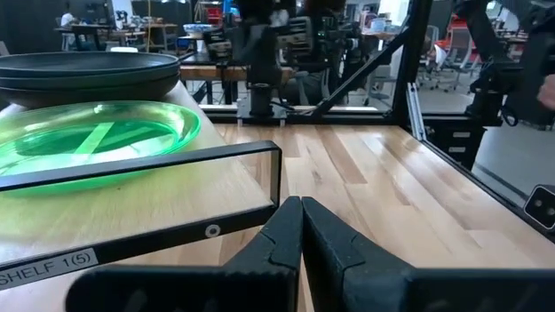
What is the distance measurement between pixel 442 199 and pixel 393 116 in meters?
0.39

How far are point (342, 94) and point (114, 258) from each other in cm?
72.1

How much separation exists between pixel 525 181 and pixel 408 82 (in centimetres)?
302.8

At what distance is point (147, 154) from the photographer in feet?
0.70

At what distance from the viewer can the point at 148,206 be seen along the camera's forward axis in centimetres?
16.1

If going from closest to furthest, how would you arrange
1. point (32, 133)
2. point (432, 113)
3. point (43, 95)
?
point (32, 133), point (43, 95), point (432, 113)

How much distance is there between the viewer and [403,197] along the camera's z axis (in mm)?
458

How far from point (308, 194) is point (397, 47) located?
49.6 cm

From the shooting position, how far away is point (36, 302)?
0.876 feet

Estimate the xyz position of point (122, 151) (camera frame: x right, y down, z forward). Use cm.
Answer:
(-11.8, -0.3, 21.9)

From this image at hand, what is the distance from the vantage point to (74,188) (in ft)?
0.55

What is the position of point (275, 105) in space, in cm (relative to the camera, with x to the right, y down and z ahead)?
(-0.5, -14.3, 81.6)

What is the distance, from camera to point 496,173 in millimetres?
3006

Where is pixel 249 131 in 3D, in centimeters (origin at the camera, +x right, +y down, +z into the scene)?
(-7.3, -6.3, 73.8)

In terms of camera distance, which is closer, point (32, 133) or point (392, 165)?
point (32, 133)

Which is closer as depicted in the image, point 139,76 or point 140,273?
point 140,273

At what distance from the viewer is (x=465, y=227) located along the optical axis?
1.284 feet

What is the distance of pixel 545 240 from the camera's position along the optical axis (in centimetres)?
36.9

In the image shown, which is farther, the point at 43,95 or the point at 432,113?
the point at 432,113

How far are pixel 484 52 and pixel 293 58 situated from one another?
646 mm

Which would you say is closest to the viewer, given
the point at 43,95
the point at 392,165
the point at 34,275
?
the point at 34,275

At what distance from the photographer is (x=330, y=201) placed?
44.5cm

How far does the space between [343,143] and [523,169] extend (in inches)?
139.20
